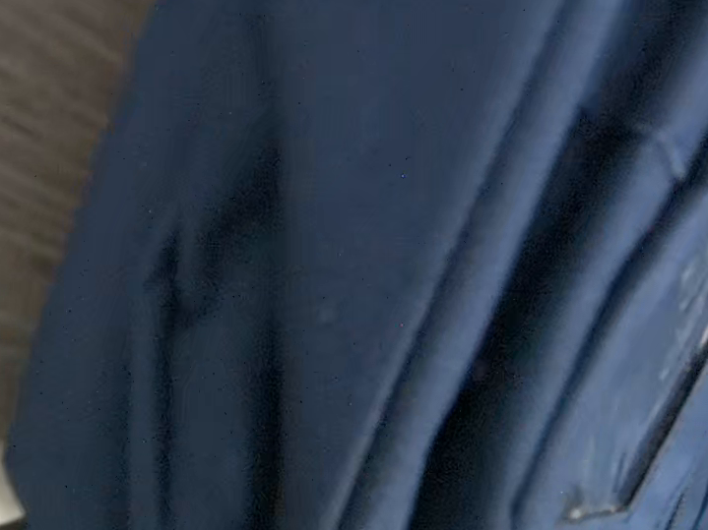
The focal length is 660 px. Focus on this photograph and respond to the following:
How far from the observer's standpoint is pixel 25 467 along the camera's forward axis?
0.304 ft

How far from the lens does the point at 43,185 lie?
0.291ft

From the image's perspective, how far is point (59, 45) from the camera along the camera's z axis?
0.281ft

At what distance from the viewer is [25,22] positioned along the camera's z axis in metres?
0.08

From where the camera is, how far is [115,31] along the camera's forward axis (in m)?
0.09

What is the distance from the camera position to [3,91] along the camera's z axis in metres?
0.08
